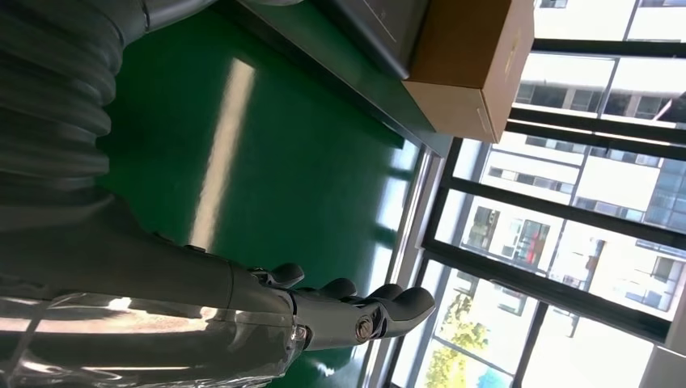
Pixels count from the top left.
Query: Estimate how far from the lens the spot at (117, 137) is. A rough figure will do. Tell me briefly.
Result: The estimated depth of the spot at (117, 137) from the camera is 24cm.
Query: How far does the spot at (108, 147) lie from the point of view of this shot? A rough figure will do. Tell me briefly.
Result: Relative to the camera, the spot at (108, 147) sits at a depth of 24cm.
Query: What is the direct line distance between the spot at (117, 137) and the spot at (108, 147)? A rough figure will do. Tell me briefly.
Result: The spot at (117, 137) and the spot at (108, 147) sit about 1cm from each other.
